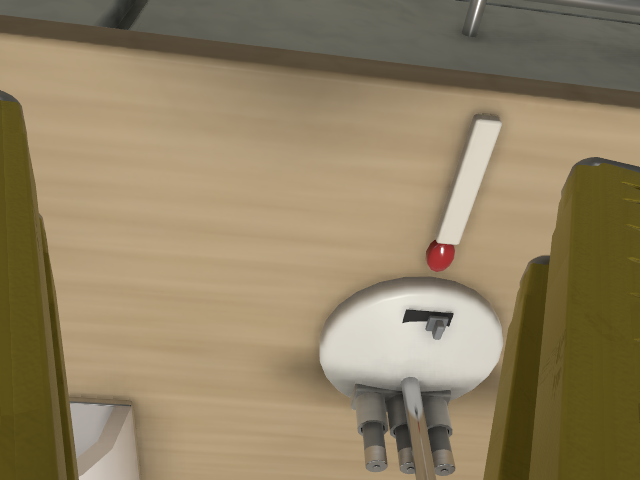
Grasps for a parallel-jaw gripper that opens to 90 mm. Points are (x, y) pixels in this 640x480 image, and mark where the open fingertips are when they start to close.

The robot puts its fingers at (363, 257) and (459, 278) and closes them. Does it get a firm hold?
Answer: No

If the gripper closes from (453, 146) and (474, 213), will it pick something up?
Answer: No

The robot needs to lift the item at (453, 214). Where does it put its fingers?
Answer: [[426, 193], [491, 201]]

